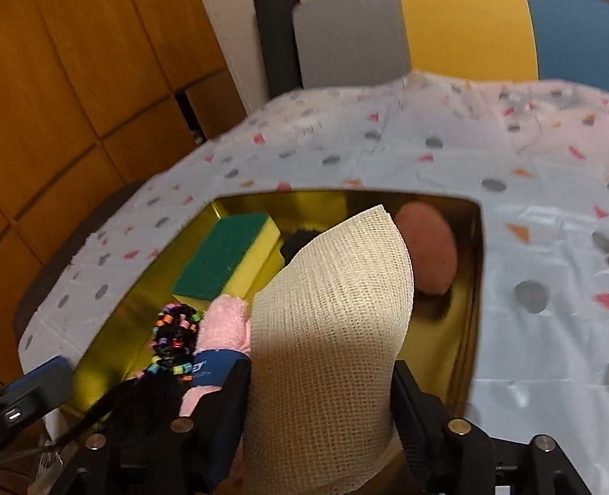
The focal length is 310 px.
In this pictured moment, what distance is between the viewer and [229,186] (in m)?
0.473

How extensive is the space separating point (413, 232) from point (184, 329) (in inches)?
7.57

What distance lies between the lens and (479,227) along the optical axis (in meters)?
0.186

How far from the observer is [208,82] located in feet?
3.921

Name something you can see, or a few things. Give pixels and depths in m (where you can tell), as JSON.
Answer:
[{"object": "brown puff", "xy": [429, 252], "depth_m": 0.196}, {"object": "green-topped sponge", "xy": [228, 257], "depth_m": 0.267}, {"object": "gold tray", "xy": [468, 297]}, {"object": "beaded black hair tie", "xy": [173, 331]}, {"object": "rolled pink towel", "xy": [225, 321], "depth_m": 0.200}, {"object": "cream mesh bandage roll", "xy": [327, 336]}]

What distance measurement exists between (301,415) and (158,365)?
0.519 feet

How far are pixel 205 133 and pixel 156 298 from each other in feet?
3.726

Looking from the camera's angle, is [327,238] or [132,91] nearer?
[327,238]

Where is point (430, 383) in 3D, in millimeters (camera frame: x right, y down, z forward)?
(78, 83, 165)

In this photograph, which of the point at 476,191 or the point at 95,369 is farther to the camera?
the point at 476,191

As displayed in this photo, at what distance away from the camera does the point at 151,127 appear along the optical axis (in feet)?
3.270

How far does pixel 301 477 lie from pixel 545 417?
15.8 centimetres

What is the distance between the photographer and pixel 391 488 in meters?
0.123

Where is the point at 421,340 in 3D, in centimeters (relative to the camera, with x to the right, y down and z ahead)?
(7.9, 6.2, 18.9)

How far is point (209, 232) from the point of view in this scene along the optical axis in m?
0.332

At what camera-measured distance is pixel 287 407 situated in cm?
8.9

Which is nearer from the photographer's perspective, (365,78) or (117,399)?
(117,399)

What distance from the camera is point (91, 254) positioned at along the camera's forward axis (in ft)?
1.667
